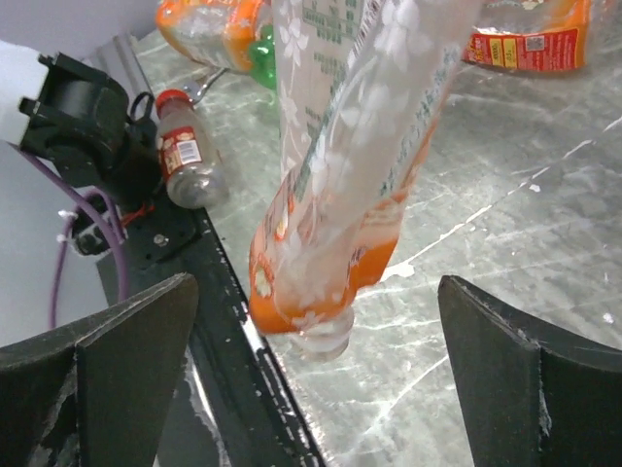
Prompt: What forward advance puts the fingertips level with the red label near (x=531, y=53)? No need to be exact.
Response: 11 in

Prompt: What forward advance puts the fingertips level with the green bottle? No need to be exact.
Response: 13 in

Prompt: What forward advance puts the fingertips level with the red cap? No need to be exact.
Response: 13 in

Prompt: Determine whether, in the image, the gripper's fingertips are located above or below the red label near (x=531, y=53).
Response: below

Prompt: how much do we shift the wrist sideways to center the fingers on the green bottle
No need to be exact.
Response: left by 3 in

